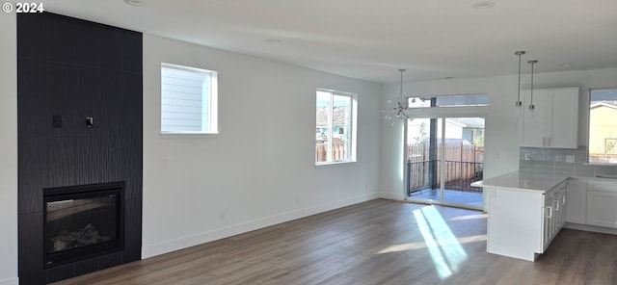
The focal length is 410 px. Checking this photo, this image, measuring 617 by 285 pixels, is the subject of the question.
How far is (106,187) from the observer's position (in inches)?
169

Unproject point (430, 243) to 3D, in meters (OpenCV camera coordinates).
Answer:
(1.62, 1.34, 5.43)

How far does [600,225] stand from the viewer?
607 cm

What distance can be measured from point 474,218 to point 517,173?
1097 mm

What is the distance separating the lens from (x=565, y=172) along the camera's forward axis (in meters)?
6.73

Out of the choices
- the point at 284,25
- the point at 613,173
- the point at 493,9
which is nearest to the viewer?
the point at 493,9

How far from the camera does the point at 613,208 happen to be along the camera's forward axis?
5918 mm

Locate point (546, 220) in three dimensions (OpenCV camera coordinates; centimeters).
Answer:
(279, 92, 480)

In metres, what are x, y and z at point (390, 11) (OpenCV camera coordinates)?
(0.72, -1.14, 3.55)

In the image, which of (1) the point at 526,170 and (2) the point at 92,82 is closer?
(2) the point at 92,82

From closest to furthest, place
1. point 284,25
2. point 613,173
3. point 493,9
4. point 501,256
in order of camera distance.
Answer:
point 493,9
point 284,25
point 501,256
point 613,173

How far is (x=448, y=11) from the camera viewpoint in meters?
3.51

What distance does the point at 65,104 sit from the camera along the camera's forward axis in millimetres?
3924

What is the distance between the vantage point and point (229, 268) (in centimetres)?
436

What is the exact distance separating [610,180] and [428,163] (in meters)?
3.16

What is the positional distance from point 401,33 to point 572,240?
3.96 meters

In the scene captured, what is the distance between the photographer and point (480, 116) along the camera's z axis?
778cm

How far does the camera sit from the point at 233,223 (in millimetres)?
5703

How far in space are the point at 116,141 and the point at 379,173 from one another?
19.7 ft

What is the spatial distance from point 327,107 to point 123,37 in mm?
4032

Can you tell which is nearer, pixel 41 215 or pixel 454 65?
pixel 41 215

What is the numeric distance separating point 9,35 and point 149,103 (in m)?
1.44

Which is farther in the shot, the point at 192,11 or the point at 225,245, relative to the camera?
the point at 225,245
